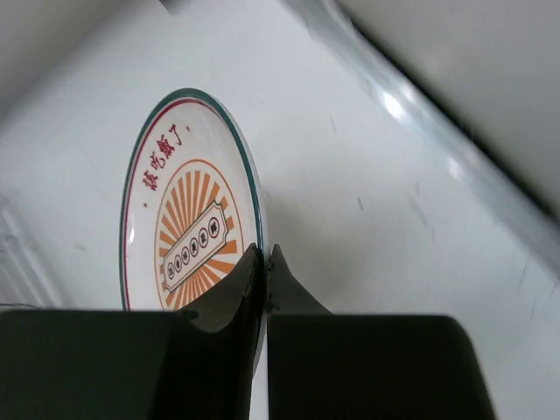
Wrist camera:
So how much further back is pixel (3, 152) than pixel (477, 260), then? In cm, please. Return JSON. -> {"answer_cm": 12.5}
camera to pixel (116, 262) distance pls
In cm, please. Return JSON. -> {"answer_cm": 43.2}
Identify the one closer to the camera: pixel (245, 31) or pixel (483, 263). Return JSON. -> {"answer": "pixel (483, 263)"}
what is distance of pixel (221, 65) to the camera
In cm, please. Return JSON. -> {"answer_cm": 45.6}
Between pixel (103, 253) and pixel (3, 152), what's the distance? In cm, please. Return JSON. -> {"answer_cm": 23.1}
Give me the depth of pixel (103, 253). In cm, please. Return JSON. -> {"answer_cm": 43.7}
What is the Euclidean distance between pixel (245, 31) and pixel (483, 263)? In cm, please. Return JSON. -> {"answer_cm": 41.2}
